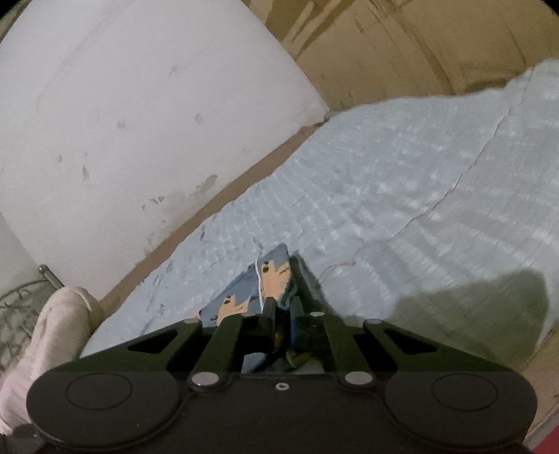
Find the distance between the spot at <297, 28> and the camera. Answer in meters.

0.817 m.

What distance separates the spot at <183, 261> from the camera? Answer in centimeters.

52.9 cm.

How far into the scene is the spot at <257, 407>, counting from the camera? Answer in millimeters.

45 mm.

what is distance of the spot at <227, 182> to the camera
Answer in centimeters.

140.3 cm.

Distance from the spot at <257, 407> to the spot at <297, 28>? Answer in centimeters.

118.9 cm.

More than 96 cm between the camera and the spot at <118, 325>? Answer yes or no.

No.

